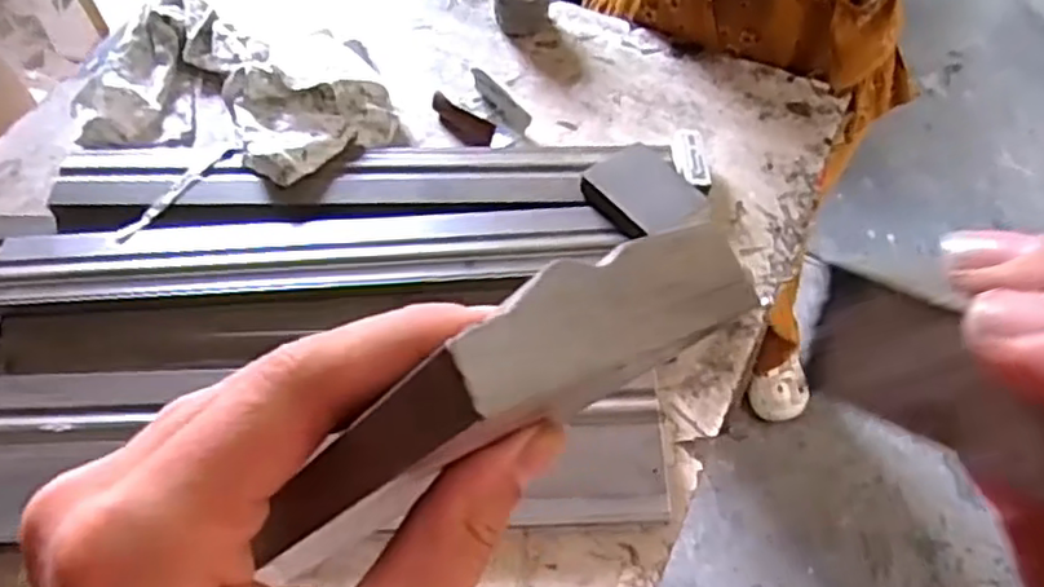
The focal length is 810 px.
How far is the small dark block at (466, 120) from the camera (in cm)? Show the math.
Endpoints: (432, 105), (491, 141)
True size ≈ 7.2 cm
Size in the image = √((491 − 432)² + (141 − 105)²) = 69 px
Depth = focal length × true size / size in the image = 810 × 7.2 / 69 = 84.5 cm
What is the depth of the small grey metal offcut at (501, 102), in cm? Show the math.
Endpoints: (470, 70), (526, 129)
True size ≈ 8.5 cm
Size in the image = √((526 − 470)² + (129 − 70)²) = 81 px
Depth = focal length × true size / size in the image = 810 × 8.5 / 81 = 85.0 cm
